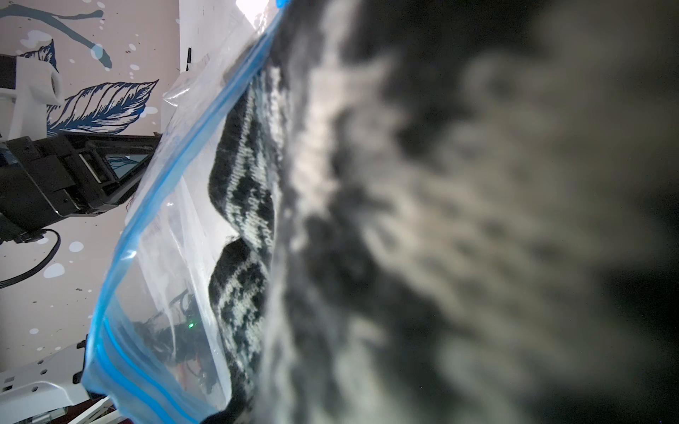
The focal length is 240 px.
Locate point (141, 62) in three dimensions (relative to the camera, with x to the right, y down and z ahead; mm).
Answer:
(-461, -319, 552)

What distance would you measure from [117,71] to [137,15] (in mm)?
127

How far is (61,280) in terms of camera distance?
54.8cm

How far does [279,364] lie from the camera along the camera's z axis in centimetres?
7.1

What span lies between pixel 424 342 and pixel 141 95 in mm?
763

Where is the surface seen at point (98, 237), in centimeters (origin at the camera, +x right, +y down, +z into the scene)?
(-58.0, 6.2, 57.0)

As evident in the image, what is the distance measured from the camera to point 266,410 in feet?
0.207

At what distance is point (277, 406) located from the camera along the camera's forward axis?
66 millimetres

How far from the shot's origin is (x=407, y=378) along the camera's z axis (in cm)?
5.2

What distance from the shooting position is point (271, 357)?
0.243 feet

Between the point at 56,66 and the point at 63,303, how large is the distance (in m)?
0.487

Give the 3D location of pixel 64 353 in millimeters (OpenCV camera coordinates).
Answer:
(-399, 194, 345)

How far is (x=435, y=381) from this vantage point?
49mm

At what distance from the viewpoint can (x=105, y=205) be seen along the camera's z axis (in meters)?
0.225

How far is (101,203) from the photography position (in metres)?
0.221
